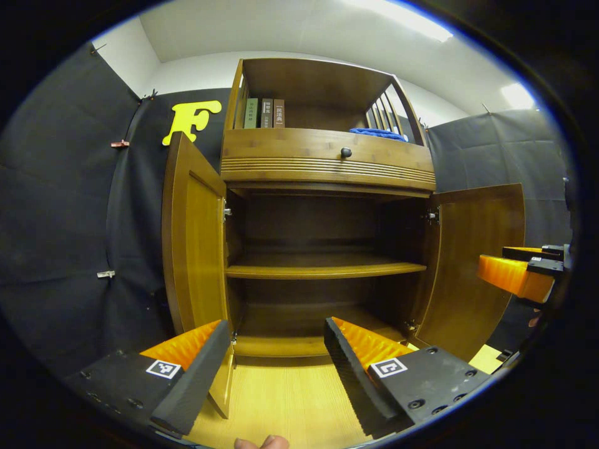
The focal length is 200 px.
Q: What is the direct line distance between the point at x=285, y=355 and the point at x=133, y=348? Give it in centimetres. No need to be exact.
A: 95 centimetres.
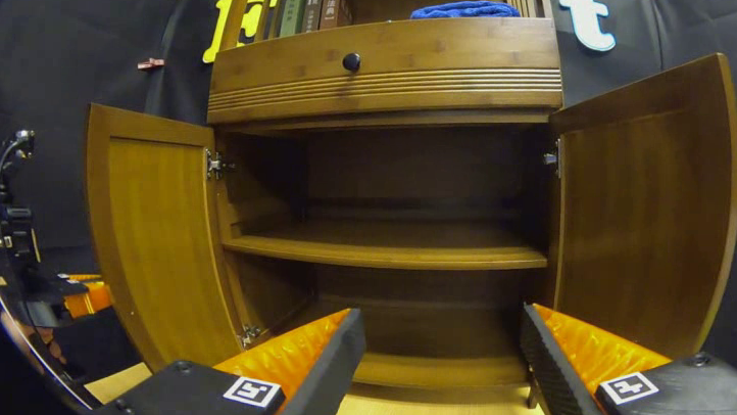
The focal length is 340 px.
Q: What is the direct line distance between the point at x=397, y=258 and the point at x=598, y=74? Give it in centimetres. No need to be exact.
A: 94 centimetres.
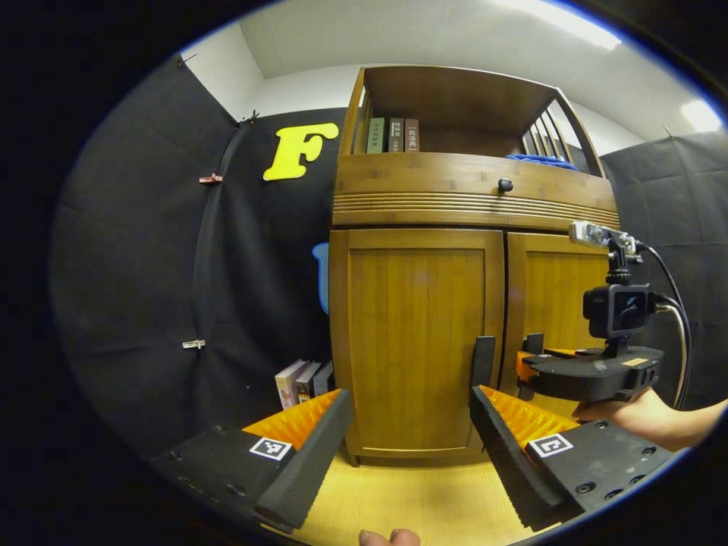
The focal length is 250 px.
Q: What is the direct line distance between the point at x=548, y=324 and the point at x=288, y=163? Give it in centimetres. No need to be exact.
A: 104 centimetres.
